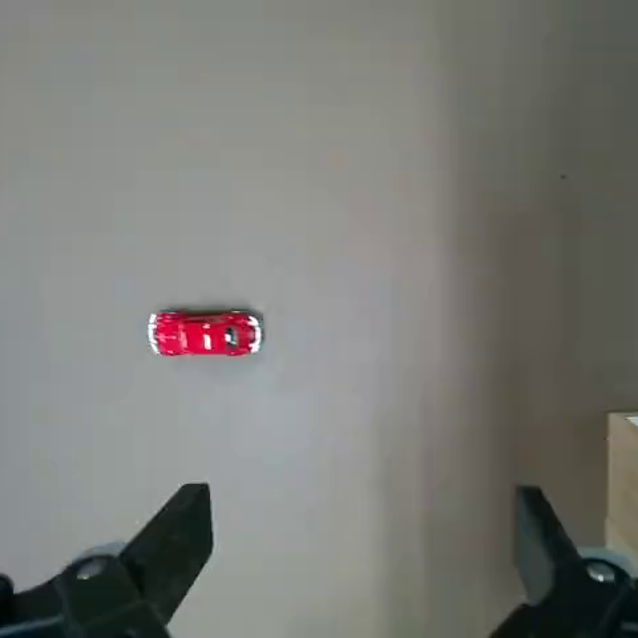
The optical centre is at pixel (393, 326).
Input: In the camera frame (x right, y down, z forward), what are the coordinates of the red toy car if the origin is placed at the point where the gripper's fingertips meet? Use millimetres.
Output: [-214, -44, 382]
